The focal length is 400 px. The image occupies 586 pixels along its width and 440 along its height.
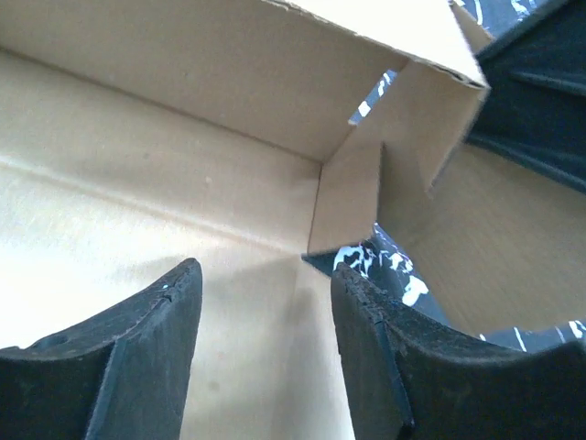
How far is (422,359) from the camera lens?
0.207 feet

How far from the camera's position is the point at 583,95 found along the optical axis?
0.105 meters

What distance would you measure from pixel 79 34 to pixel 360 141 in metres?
0.120

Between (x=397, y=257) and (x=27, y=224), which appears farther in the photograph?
(x=397, y=257)

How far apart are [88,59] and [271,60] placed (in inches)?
3.05

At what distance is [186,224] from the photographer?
0.162m

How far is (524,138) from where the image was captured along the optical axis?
120 mm

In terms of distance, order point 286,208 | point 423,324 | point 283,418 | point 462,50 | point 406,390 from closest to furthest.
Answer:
1. point 406,390
2. point 423,324
3. point 462,50
4. point 283,418
5. point 286,208

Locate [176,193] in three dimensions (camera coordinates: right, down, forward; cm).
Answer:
(-4.9, -1.1, 16.4)

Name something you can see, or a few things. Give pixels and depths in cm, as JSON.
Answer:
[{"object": "raised corner wall", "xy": [347, 192], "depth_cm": 16.7}]

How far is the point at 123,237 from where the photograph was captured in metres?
0.151

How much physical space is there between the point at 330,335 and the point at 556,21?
130 mm

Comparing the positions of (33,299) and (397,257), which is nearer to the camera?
(33,299)

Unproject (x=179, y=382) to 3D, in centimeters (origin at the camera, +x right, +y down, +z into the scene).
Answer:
(-3.3, 4.8, 11.5)

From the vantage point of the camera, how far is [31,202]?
14.3cm

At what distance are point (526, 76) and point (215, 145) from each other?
0.395 feet

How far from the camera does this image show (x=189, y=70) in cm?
15.7

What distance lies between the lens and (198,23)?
138 millimetres
